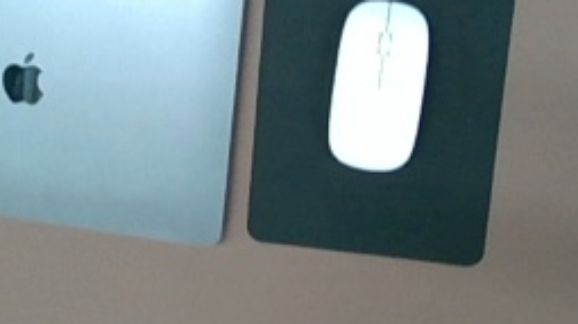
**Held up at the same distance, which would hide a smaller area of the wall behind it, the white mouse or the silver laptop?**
the white mouse

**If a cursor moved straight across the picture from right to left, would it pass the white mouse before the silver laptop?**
yes

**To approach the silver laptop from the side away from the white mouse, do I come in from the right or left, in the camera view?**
left

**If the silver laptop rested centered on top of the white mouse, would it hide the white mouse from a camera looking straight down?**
yes

